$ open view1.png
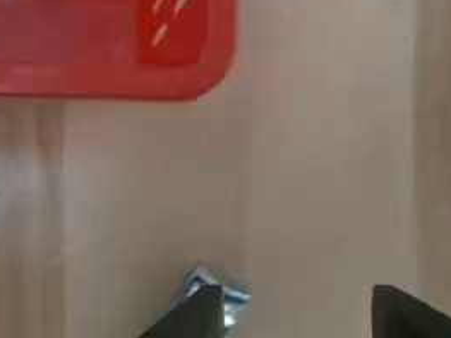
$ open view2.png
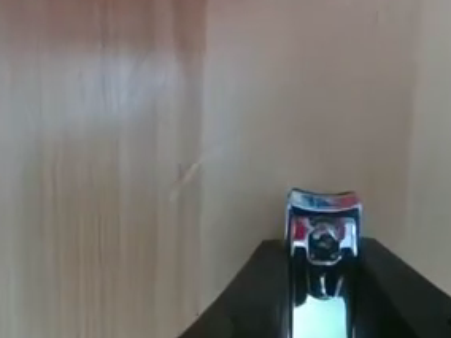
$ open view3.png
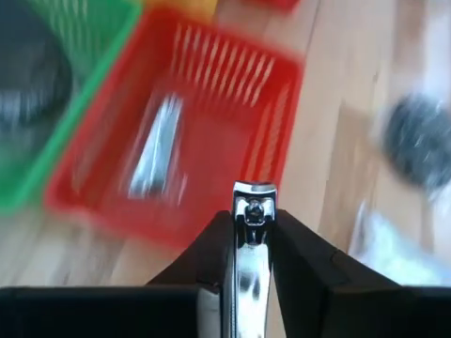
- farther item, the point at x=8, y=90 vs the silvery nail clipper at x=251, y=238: point at x=8, y=90
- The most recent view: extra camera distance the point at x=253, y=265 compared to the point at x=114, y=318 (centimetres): 7.5
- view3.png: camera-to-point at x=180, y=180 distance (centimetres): 22.4
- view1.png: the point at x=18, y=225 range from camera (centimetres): 13.4
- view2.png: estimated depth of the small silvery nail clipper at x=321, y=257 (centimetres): 10.1
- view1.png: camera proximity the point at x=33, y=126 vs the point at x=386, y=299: point at x=386, y=299
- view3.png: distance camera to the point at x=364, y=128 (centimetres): 28.4
